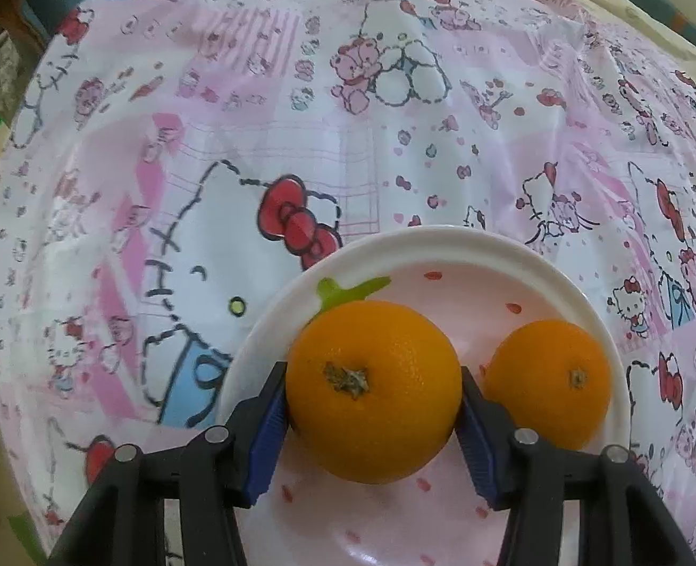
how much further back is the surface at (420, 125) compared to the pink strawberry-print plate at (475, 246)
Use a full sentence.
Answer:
Relative to the camera, the surface at (420, 125) is deeper than the pink strawberry-print plate at (475, 246) by 2.8 centimetres.
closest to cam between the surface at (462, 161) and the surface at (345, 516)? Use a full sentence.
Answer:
Between the surface at (462, 161) and the surface at (345, 516), the one closer to the camera is the surface at (345, 516).
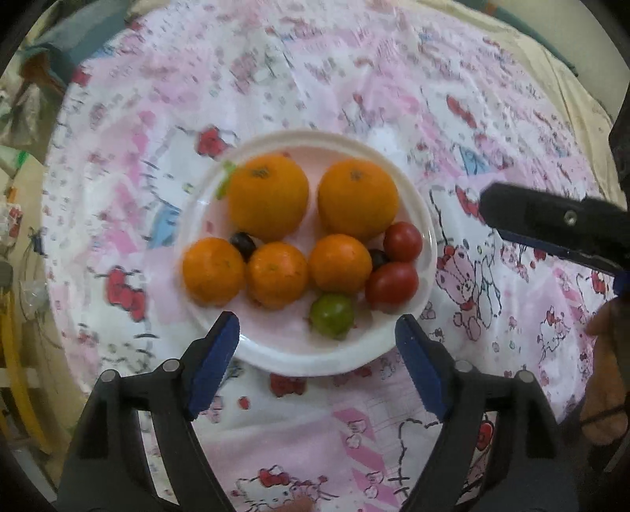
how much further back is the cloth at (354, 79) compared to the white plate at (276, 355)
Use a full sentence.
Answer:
Relative to the camera, the cloth at (354, 79) is deeper than the white plate at (276, 355) by 9.2 centimetres.
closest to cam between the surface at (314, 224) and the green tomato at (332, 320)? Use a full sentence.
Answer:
Between the surface at (314, 224) and the green tomato at (332, 320), the one closer to the camera is the green tomato at (332, 320).
